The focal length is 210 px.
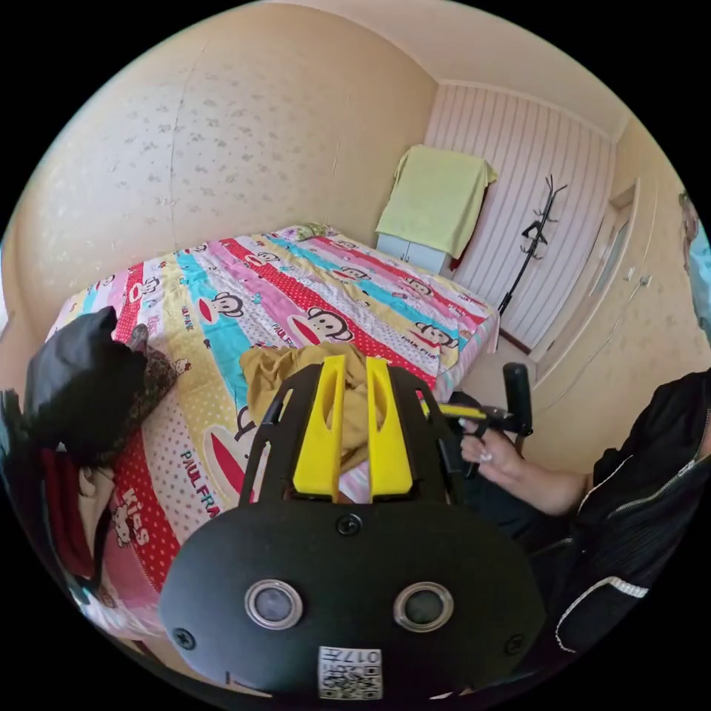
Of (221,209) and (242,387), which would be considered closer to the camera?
(242,387)

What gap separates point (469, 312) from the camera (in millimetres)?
1079

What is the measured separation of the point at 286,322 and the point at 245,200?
1.433m

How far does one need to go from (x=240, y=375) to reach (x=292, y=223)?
182.5 cm

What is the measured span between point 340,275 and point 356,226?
159.4cm

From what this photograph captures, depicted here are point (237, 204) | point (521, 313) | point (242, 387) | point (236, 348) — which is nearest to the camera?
point (242, 387)

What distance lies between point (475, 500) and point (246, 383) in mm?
693

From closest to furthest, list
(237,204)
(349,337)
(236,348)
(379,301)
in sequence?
(236,348)
(349,337)
(379,301)
(237,204)

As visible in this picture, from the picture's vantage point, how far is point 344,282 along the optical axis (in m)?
1.045

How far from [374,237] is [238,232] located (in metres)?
1.793

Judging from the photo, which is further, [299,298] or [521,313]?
[521,313]

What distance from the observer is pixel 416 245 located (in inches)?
89.50

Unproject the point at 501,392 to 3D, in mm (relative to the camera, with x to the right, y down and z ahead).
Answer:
(1465, 306, 1828)

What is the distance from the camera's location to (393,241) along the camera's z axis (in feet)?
7.915

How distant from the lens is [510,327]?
2.540 m

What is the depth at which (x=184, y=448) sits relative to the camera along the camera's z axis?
1.088 feet

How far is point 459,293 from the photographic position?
1.240 m

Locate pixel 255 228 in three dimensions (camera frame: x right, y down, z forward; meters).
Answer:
(-0.892, -1.168, 1.469)

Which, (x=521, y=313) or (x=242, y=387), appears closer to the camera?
(x=242, y=387)

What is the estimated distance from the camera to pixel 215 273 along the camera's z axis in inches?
36.81

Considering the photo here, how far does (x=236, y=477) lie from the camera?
328mm

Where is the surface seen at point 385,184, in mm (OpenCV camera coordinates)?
(351, -2250, 2046)

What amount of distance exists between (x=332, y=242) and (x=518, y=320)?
2657mm
